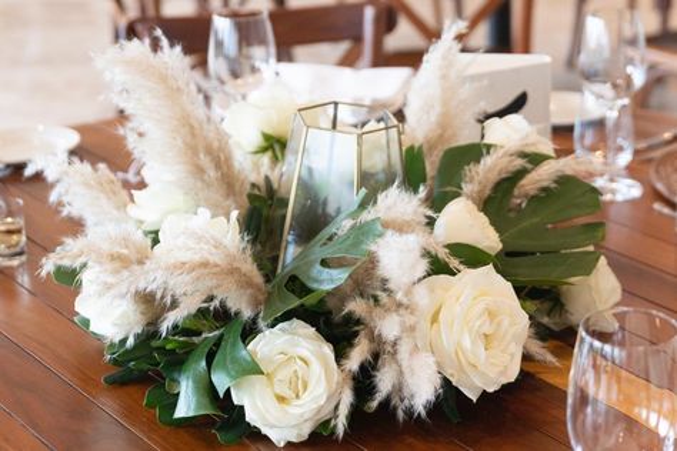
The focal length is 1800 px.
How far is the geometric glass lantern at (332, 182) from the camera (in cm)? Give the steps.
Opposite edges: (388, 112), (278, 270)
Physical span ≈ 16.0 cm
Apparent span = √((388 − 278)² + (270 − 112)²) = 193 px
Distance = focal length × physical span ÷ apparent span = 1800 × 16.0 ÷ 193 = 149.2 cm
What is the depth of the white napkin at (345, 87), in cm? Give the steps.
Opposite edges: (276, 68), (414, 74)
Physical span ≈ 16.1 cm
Apparent span = √((414 − 276)² + (74 − 68)²) = 138 px
Distance = focal length × physical span ÷ apparent span = 1800 × 16.1 ÷ 138 = 210.0 cm
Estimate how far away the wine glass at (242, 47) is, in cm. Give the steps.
Opposite edges: (242, 9), (242, 95)
Physical span ≈ 9.6 cm
Apparent span = 95 − 9 = 86 px
Distance = focal length × physical span ÷ apparent span = 1800 × 9.6 ÷ 86 = 200.9 cm
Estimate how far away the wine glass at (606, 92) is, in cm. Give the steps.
Opposite edges: (614, 7), (608, 201)
Physical span ≈ 21.1 cm
Apparent span = √((614 − 608)² + (201 − 7)²) = 194 px
Distance = focal length × physical span ÷ apparent span = 1800 × 21.1 ÷ 194 = 195.8 cm
